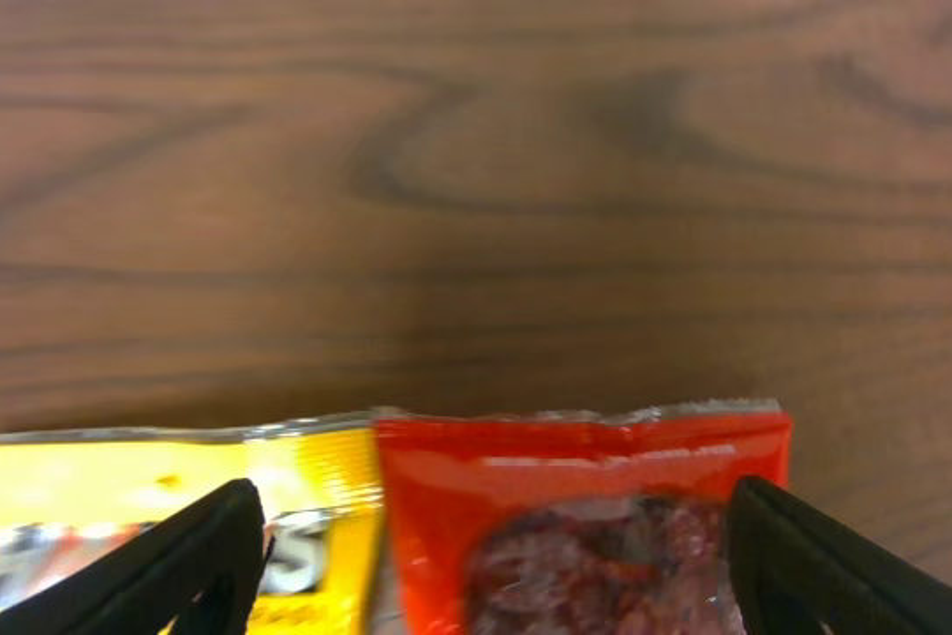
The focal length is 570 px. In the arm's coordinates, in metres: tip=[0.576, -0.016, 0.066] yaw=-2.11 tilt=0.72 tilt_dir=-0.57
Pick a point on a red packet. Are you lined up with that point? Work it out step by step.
Red packet: at (556, 505)
Going straight down, the gripper lands at: (480, 512)
Offset right in the picture ≈ 0.019 m
Offset up in the picture ≈ 0.002 m
Picture right, in the arm's axes = (cos(yaw), sin(yaw)) = (cos(-2.11), sin(-2.11)) = (-0.513, -0.858)
Picture up, in the arm's axes = (-sin(yaw), cos(yaw)) = (0.858, -0.513)
Move = offset right * picture right + offset up * picture up = 0.019 * (-0.513, -0.858) + 0.002 * (0.858, -0.513) = (-0.008, -0.017) m
Target = tip + move = (0.576, -0.016) + (-0.008, -0.017) = (0.568, -0.033) m
Distance to move = sqrt((-0.008)^2 + (-0.017)^2) = 0.019 m
Lined up (within 0.02 m)? 0.019 < 0.02, so yes
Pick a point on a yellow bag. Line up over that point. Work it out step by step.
Yellow bag: at (55, 493)
Going straight down, the gripper lands at: (480, 512)
Offset right in the picture ≈ -0.110 m
Offset up in the picture ≈ 0.003 m
Picture right, in the arm's axes = (cos(yaw), sin(yaw)) = (cos(-2.11), sin(-2.11)) = (-0.513, -0.858)
Picture up, in the arm's axes = (-sin(yaw), cos(yaw)) = (0.858, -0.513)
Move = offset right * picture right + offset up * picture up = -0.110 * (-0.513, -0.858) + 0.003 * (0.858, -0.513) = (0.059, 0.093) m
Target = tip + move = (0.576, -0.016) + (0.059, 0.093) = (0.635, 0.077) m
Distance to move = sqrt(0.059^2 + 0.093^2) = 0.110 m
Lined up before moving (within 0.02 m)? 0.110 >= 0.02, so no
